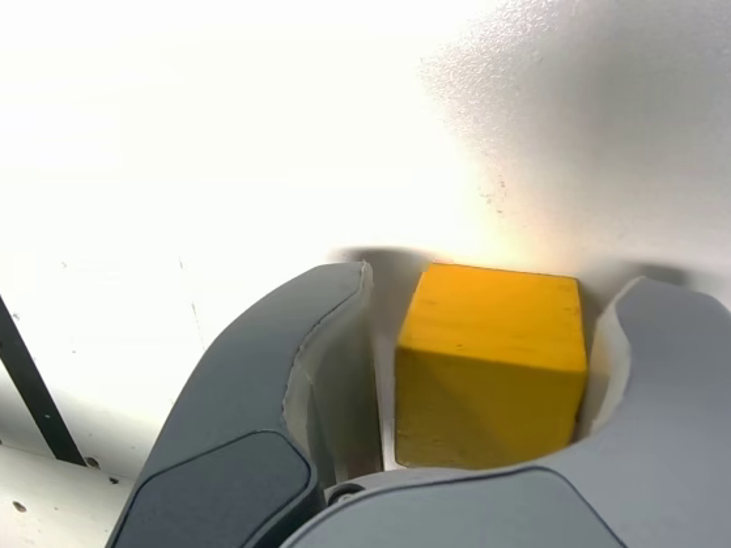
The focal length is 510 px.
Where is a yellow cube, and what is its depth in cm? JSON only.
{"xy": [492, 365], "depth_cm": 10.7}
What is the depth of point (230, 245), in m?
0.160
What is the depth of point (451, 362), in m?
0.109
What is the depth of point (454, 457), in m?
0.123
